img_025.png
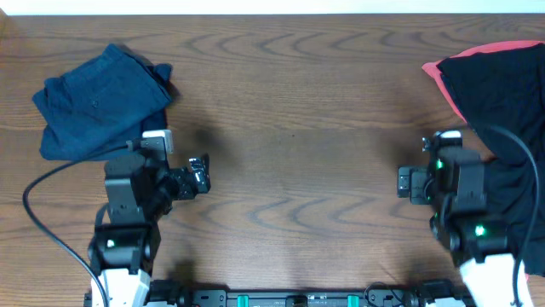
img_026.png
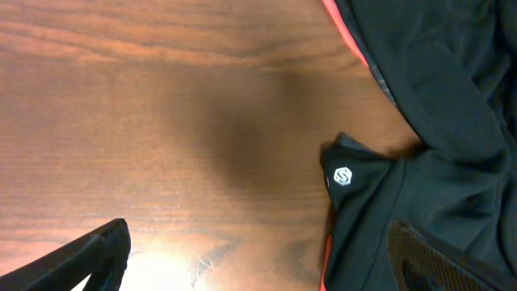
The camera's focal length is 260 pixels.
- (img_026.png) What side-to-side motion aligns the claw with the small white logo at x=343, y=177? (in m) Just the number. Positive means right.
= +0.088
